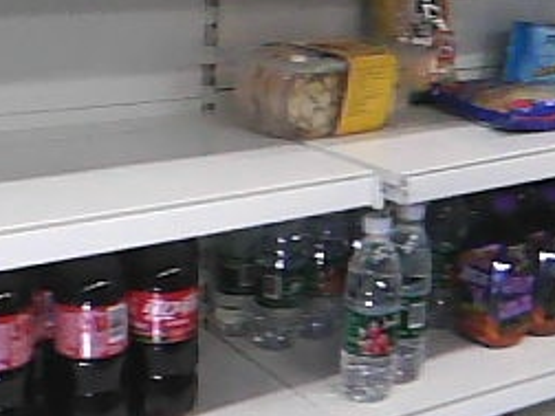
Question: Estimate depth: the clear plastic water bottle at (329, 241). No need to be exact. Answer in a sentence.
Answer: The depth at the clear plastic water bottle at (329, 241) is 137 centimeters.

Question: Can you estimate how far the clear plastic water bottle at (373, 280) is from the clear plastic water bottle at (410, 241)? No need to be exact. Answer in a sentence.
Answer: The segment joining the clear plastic water bottle at (410, 241) and the clear plastic water bottle at (373, 280) has a length of 6 centimeters.

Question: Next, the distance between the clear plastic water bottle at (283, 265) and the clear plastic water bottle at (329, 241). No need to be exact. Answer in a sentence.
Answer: Going straight from the clear plastic water bottle at (283, 265) to the clear plastic water bottle at (329, 241) covers 7 centimeters.

